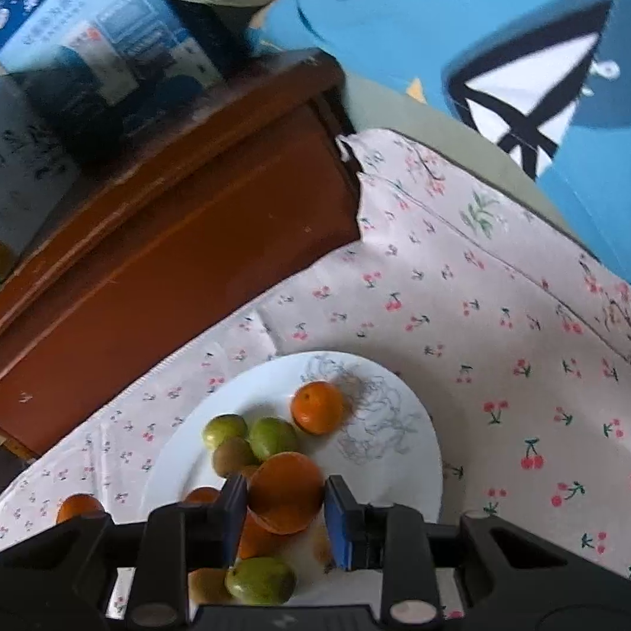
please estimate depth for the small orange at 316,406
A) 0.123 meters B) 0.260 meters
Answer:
B) 0.260 meters
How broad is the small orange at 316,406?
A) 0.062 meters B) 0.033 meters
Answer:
B) 0.033 meters
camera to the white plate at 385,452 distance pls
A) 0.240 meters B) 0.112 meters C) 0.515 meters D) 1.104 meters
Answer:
A) 0.240 meters
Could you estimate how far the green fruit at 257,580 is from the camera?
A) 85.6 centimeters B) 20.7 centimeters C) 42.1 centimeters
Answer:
B) 20.7 centimeters
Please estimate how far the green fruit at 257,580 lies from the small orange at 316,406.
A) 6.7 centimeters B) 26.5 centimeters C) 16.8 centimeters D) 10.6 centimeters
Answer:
D) 10.6 centimeters
